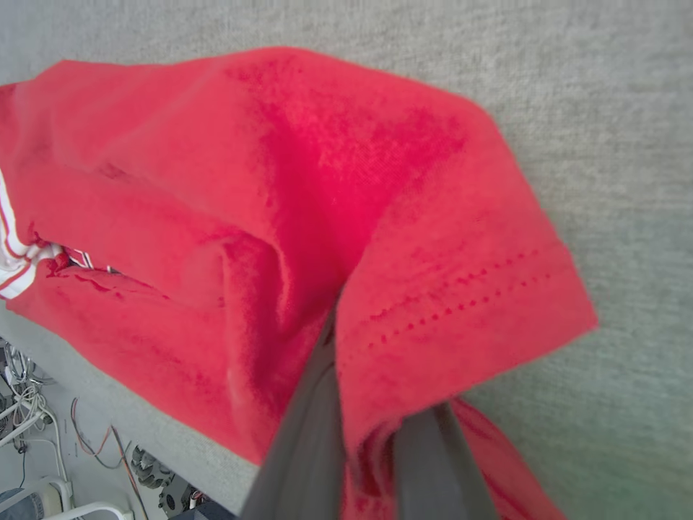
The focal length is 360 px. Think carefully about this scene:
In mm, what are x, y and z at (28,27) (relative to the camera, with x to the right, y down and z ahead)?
(-199, -146, 214)

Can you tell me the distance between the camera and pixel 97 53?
0.171 metres

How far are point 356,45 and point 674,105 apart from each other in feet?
0.242

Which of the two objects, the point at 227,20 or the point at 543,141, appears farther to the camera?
the point at 227,20

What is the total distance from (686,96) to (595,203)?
0.024 m

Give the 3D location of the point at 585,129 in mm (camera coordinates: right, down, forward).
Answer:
(49, -27, 71)

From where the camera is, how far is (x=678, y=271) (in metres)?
0.066

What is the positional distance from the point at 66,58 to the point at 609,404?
0.276 meters

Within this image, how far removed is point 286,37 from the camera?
107 millimetres

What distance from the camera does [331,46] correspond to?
100mm

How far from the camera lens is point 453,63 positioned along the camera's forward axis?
83mm

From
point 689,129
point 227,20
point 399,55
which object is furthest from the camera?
point 227,20

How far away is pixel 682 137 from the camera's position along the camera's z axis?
0.062m

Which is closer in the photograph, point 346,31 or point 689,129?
point 689,129

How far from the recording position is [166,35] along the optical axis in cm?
13.8

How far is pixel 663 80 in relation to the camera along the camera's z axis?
6.3 cm

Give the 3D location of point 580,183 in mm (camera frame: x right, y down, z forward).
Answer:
(49, -16, 73)

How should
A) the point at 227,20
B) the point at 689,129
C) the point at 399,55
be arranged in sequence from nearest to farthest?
the point at 689,129 < the point at 399,55 < the point at 227,20

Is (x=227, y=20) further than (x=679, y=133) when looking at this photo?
Yes

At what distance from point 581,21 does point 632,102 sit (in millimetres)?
19

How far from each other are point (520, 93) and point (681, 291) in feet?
0.170

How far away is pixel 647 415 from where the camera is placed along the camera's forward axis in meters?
0.072
